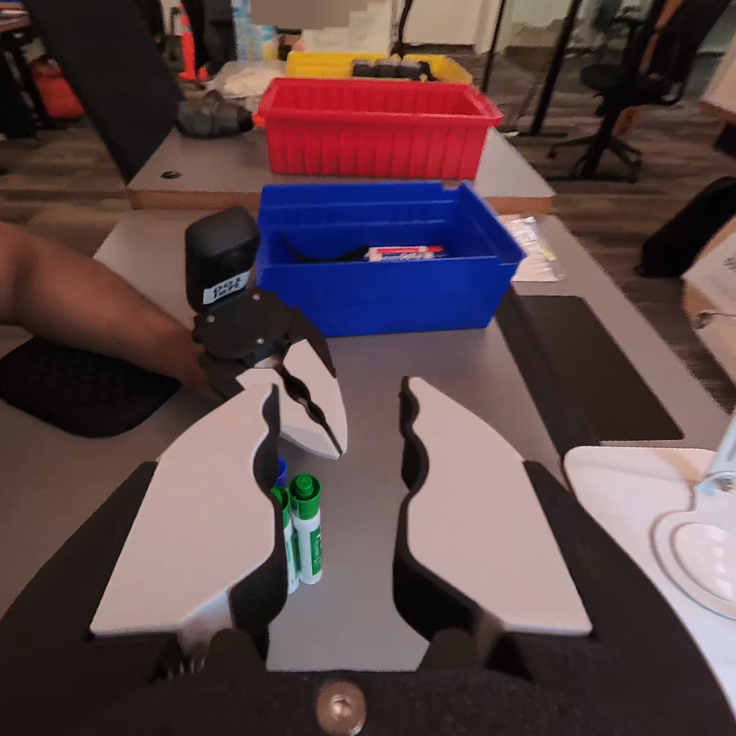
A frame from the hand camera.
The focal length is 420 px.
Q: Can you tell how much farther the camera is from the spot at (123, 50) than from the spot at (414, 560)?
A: 99.6 centimeters.
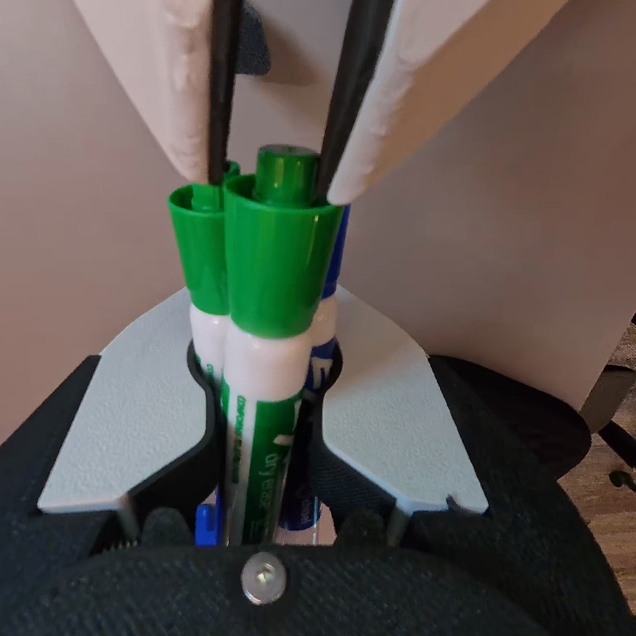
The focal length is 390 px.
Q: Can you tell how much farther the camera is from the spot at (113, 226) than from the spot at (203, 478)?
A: 10.9 centimeters.
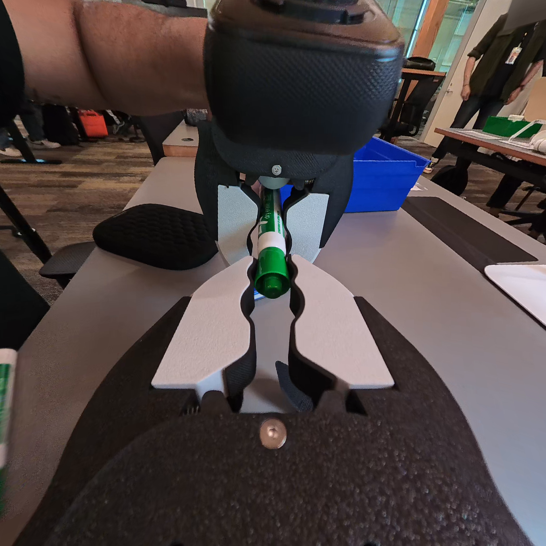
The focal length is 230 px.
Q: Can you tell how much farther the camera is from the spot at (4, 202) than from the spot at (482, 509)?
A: 49.3 centimeters.
